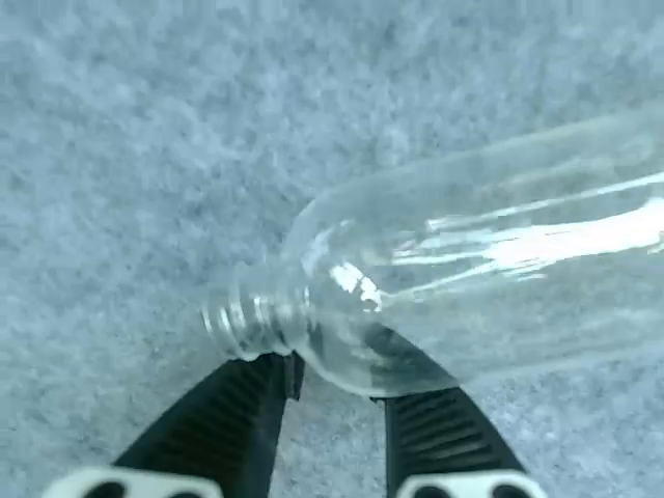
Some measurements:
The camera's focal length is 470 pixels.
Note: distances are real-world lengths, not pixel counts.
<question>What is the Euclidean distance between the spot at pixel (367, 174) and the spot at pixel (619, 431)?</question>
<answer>103 millimetres</answer>
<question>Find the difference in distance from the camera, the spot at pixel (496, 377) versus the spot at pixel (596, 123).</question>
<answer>27 millimetres</answer>
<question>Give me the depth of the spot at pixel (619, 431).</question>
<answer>132 millimetres</answer>
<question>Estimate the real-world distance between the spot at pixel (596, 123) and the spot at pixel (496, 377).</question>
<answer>67 millimetres</answer>
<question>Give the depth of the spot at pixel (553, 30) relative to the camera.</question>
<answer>90 millimetres</answer>
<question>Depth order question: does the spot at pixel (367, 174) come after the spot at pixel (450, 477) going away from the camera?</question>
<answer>yes</answer>
